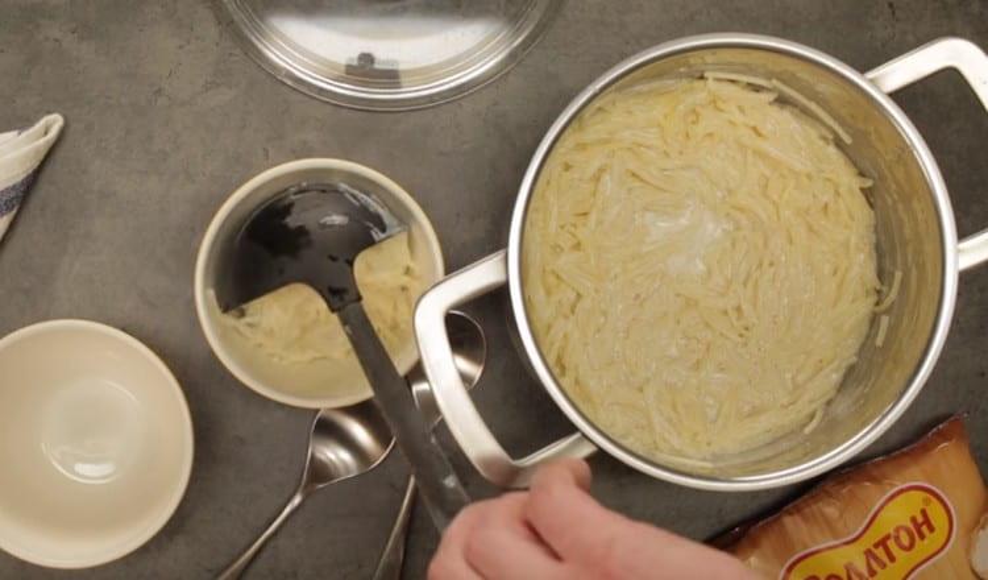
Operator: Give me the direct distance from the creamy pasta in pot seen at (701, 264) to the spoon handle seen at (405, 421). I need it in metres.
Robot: About 0.158 m.
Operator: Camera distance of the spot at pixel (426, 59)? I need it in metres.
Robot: I'd say 0.740 m.
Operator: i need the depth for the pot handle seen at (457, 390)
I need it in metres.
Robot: Maybe 0.602 m.
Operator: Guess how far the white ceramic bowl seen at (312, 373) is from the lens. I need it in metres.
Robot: It's roughly 0.694 m from the lens.
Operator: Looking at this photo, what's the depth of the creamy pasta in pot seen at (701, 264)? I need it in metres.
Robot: Around 0.678 m.
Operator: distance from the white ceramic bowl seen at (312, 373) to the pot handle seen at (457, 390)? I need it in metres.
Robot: I get 0.117 m.
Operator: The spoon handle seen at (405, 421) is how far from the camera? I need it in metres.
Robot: Depth: 0.646 m.
